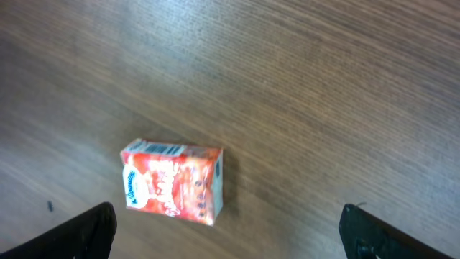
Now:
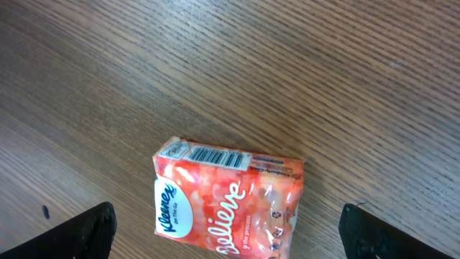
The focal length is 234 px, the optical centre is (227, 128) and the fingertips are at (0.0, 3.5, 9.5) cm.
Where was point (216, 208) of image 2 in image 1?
[160, 182]
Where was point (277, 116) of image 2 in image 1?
[203, 119]
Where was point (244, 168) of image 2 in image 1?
[178, 155]
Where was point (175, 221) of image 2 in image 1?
[136, 195]
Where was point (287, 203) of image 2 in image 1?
[203, 175]
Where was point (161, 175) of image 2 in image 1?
[126, 164]
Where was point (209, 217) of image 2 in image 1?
[157, 189]
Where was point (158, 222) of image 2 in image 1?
[127, 198]
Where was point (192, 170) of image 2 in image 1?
[144, 159]
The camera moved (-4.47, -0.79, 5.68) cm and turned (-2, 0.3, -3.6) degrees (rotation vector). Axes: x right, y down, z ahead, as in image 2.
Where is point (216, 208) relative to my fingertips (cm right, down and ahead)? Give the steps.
Same point in image 1: (160, 182)
Lens distortion: small
Corrected for the turn = (160, 182) rotated by (2, -0.3, 3.6) degrees = (156, 169)
Shift in x = 156 - 216 = -60 px
Pixels from centre = 156 - 227 = -71 px
Depth = (focal length * move right - pixels from centre * move ahead) / shift = (234 * (-4.47) - (-71) * 5.68) / (-60) = (-1045.98 - (-403.28)) / (-60) = -642.7 / (-60) = 10.7 cm
Right of the camera = (x - centre x) * depth / focal length = (216 - 227) * 10.7 / 234 = -0.5 cm
Down from the camera = (y - centre y) * depth / focal length = (208 - 128) * 10.7 / 234 = 3.7 cm
From the fingertips = (right, down, depth) - fingertips = (-0.5, 3.7, 10.7) - (0.0, 3.5, 9.5) = (-0.5, 0.2, 1.2) cm
Between the fingers? maybe
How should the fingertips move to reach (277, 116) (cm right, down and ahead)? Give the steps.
Same point in image 1: (203, 119)
Lens distortion: small
Corrected for the turn = (203, 119) rotated by (2, -0.3, 3.6) degrees = (203, 109)
Shift in x = 203 - 277 = -74 px
Pixels from centre = 203 - 227 = -24 px
Depth = (focal length * move right - pixels from centre * move ahead) / shift = (234 * (-4.47) - (-24) * 5.68) / (-74) = (-1045.98 - (-136.32)) / (-74) = -909.66 / (-74) = 12.3 cm
Right of the camera = (x - centre x) * depth / focal length = (277 - 227) * 12.3 / 234 = 2.6 cm
Down from the camera = (y - centre y) * depth / focal length = (116 - 128) * 12.3 / 234 = -0.6 cm
From the fingertips = (right, down, depth) - fingertips = (2.6, -0.6, 12.3) - (0.0, 3.5, 9.5) = (2.6, -4.1, 2.8) cm
Between the fingers? no
